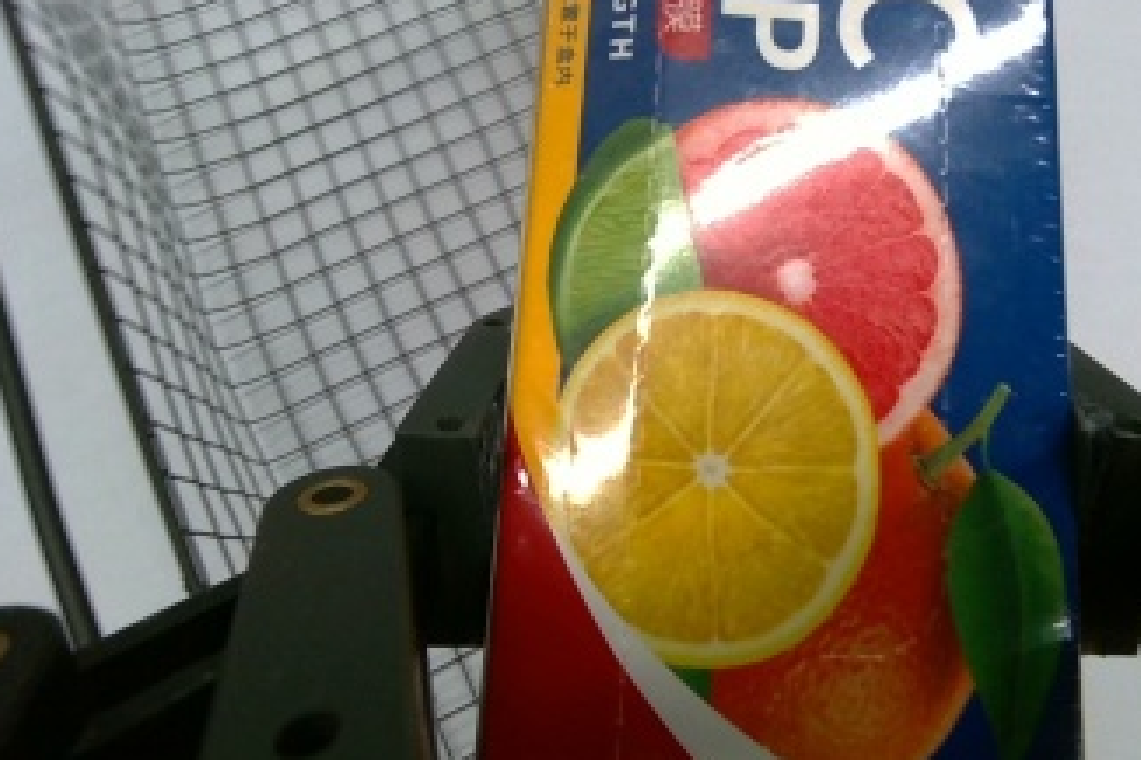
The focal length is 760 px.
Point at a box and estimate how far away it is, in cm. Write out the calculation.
Location: (785, 583)
Opposite edges: (516, 346), (1065, 346)
Apparent span = 1065 - 516 = 549 px
True span ~ 5.4 cm
Depth = focal length * true span / apparent span = 760 * 5.4 / 549 = 7.5 cm
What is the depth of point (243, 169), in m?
0.272
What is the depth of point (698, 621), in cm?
6.9
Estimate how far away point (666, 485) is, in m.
0.071
